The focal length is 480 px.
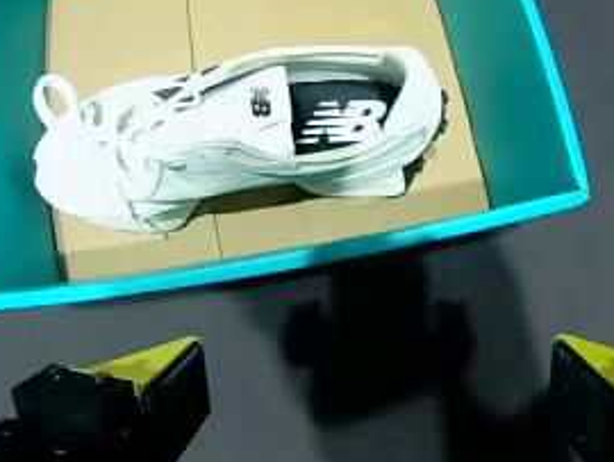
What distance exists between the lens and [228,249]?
14.23 inches

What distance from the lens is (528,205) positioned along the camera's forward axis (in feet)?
0.71

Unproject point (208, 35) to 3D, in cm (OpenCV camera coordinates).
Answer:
(-8.5, -15.7, 36.8)

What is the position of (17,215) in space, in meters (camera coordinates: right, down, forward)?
(-0.219, -0.005, 0.317)

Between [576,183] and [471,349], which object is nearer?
[576,183]

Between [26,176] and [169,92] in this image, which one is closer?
[169,92]

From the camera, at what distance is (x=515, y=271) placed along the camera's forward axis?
35.7 cm

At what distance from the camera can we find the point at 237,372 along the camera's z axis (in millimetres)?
362

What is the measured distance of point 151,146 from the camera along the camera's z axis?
0.27 meters

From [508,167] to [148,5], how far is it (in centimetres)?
32.1

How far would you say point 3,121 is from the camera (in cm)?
30.8

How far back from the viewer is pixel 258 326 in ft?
1.19

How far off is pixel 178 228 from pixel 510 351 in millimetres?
277

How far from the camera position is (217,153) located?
250mm

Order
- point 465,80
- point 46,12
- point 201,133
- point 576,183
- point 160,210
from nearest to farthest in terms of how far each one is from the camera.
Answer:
point 576,183, point 201,133, point 160,210, point 465,80, point 46,12

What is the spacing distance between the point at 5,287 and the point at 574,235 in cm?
43.7

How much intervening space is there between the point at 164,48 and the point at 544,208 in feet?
1.03

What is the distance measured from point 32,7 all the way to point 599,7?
1.754ft

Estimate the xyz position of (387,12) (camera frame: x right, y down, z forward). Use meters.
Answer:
(0.063, -0.179, 0.363)

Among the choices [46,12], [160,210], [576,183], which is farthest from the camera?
[46,12]

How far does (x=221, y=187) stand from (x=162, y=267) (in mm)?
117

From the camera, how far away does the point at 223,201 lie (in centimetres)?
36.4

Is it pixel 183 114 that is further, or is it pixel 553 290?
pixel 553 290
